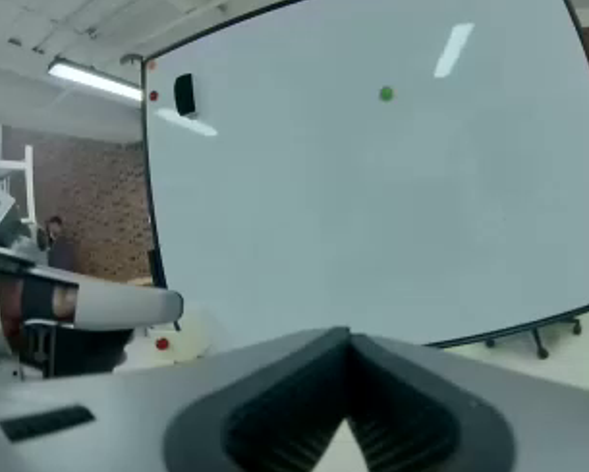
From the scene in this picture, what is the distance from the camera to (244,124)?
72.5 cm

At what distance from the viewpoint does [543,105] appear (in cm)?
46.7

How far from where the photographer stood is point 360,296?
69.3cm

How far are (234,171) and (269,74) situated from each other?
26.7 centimetres

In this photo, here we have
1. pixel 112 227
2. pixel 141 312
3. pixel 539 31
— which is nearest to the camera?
pixel 141 312

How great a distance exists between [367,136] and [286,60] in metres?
0.293

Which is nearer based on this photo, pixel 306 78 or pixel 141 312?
pixel 141 312

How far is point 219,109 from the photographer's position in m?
0.745

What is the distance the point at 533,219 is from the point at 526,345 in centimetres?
175.8

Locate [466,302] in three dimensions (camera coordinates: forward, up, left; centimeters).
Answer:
(60.9, -16.9, -38.9)

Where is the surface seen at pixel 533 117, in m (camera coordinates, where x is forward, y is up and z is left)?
(0.481, 0.251, -0.534)

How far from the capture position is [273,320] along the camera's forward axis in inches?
30.93

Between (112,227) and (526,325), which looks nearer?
(526,325)

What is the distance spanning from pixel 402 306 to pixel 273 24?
0.798 m

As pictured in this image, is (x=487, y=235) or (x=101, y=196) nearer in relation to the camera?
(x=487, y=235)

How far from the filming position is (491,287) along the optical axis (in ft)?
1.912

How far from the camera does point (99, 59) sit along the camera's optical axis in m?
2.241

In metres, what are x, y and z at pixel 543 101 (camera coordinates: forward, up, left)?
(0.466, 0.288, -0.561)

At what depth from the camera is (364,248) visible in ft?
2.192

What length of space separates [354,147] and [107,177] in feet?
16.814

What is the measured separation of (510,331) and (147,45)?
335.8cm

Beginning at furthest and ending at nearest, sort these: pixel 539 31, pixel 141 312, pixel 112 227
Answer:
pixel 112 227 > pixel 539 31 > pixel 141 312

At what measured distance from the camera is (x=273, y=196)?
72.6 cm
